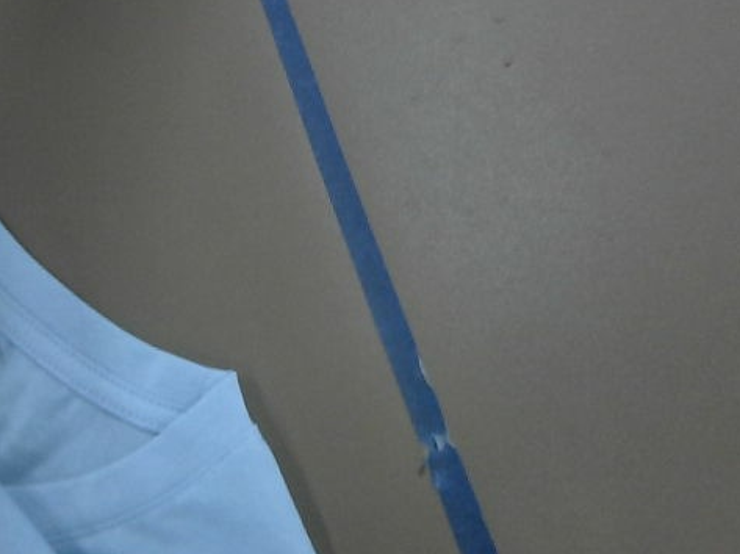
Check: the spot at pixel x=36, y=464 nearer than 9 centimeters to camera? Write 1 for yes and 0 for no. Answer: 0
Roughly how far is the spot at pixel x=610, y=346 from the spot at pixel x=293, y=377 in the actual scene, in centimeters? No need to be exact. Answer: 10 centimeters
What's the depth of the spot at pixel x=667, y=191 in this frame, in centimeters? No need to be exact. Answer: 25 centimeters
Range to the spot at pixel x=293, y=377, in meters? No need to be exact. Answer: 0.23 meters
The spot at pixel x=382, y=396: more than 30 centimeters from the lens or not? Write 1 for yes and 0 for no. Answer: 0
